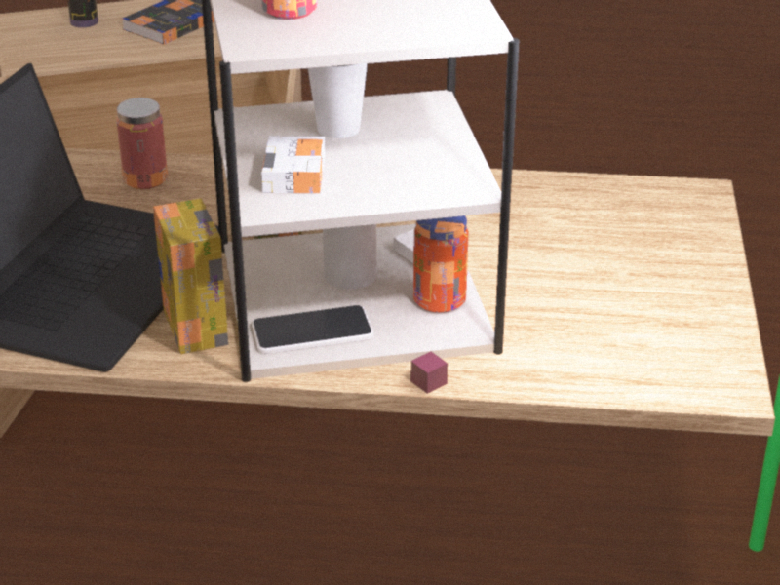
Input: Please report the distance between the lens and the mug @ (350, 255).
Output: 195 cm from the camera.
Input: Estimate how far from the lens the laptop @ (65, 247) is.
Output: Around 206 cm.
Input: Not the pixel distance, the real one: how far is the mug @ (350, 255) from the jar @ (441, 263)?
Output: Just about 13 cm.
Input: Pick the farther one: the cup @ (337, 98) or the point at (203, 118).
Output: I'd go with the point at (203, 118).
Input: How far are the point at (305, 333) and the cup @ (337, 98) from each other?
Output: Close to 30 cm.
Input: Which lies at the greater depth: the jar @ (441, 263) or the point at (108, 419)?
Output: The point at (108, 419) is further away.
